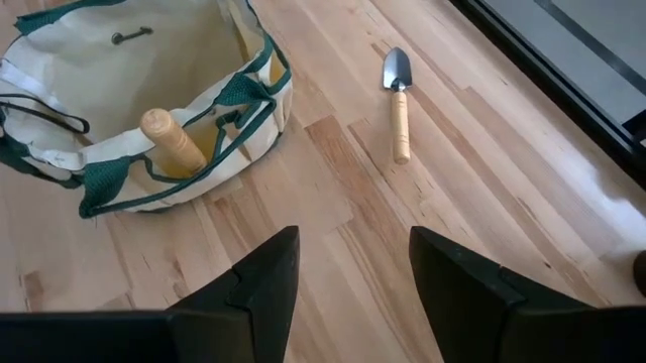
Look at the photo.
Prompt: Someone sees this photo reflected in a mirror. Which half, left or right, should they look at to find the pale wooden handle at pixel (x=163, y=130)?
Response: right

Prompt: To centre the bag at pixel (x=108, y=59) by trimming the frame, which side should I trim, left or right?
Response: right

